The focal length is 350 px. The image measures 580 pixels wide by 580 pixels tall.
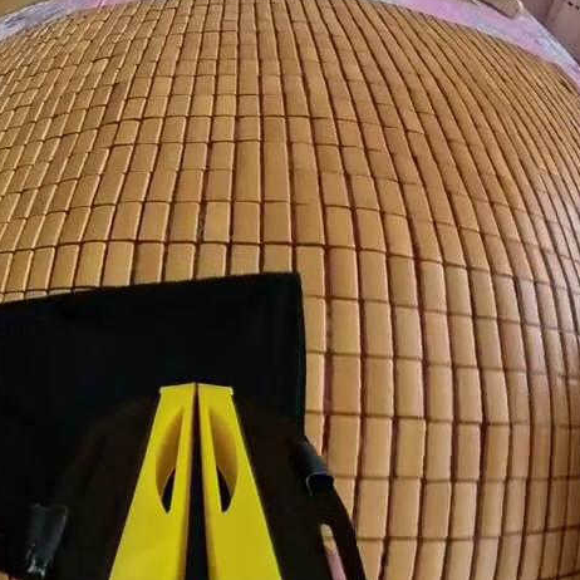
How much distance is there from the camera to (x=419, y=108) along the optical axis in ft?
1.250

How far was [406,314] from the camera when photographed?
0.262 meters

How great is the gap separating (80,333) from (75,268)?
5.9 cm

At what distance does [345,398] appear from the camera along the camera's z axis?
228mm

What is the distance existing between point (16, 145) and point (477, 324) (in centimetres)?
49.6

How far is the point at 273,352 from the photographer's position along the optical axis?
0.232 metres

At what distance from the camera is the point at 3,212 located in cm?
27.5

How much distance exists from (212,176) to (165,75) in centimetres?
18.6

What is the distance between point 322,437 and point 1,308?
272mm

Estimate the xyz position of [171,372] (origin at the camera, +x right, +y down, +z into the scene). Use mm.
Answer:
(-78, 53, 219)

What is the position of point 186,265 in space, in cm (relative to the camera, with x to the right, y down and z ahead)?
(-7.5, -2.0, 25.7)

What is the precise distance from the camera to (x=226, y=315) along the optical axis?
24.0 cm

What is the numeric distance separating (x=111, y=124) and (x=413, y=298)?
332 millimetres

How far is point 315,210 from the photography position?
29.1cm

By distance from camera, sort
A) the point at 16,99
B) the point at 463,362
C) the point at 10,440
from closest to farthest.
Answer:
the point at 10,440 < the point at 463,362 < the point at 16,99

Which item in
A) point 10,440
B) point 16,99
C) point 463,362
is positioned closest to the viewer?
point 10,440

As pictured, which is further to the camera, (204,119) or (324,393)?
(204,119)

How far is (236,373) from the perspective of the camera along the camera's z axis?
0.730 ft

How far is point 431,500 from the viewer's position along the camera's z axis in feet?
0.681

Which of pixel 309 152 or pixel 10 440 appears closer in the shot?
pixel 10 440

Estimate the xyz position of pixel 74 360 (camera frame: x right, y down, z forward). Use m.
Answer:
(-0.151, 0.045, 0.214)

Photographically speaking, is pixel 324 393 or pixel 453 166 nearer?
pixel 324 393

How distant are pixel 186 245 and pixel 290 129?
163 millimetres
